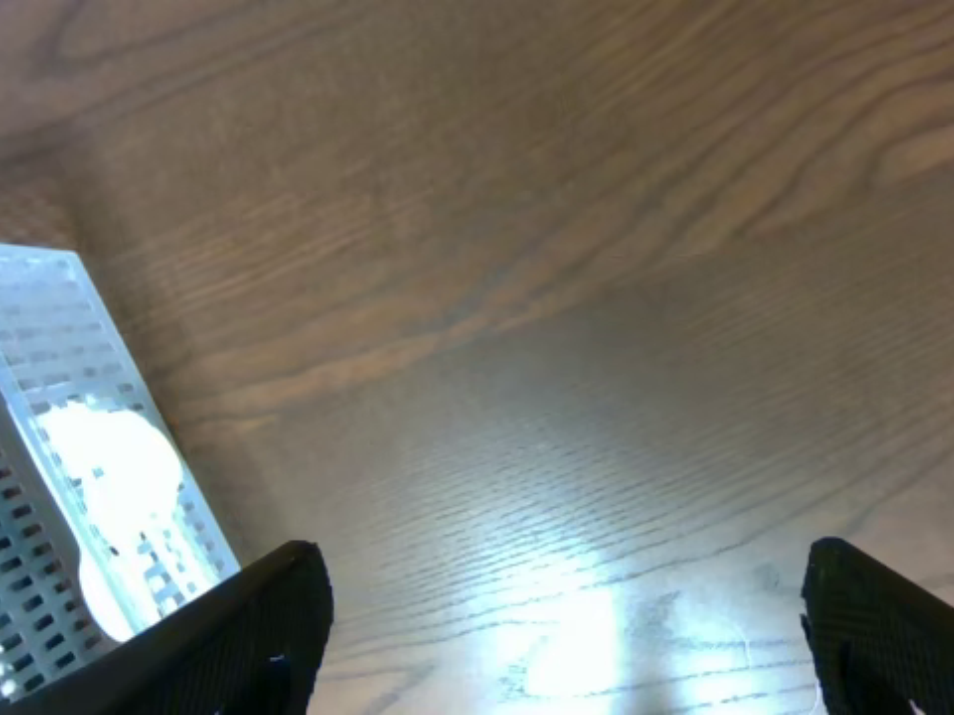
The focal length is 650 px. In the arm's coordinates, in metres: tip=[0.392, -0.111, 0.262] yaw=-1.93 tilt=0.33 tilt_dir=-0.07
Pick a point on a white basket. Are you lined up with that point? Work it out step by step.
White basket: pixel (46, 350)
Spot straight below the gripper: (606, 363)
Offset right in the image: about -0.292 m
Offset up in the image: about 0.010 m
Image right, in the arm's axes = (cos(yaw), sin(yaw)) = (cos(-1.93), sin(-1.93)) = (-0.352, -0.936)
Image up, in the arm's axes = (-sin(yaw), cos(yaw)) = (0.936, -0.352)
Move = offset right * image right + offset up * image up = -0.292 * (-0.352, -0.936) + 0.010 * (0.936, -0.352) = (0.112, 0.270) m
New position = tip + move = (0.392, -0.111) + (0.112, 0.270) = (0.504, 0.159) m
Distance to move = sqrt(0.112^2 + 0.270^2) = 0.292 m
Lined up (within 0.02 m)? 0.292 >= 0.02, so no
